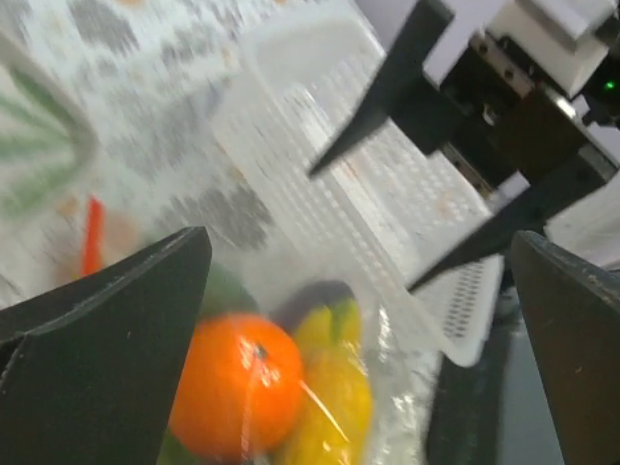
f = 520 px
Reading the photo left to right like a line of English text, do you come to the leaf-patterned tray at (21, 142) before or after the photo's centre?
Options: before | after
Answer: before
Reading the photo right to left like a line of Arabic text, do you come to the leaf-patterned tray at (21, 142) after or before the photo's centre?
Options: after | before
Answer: after
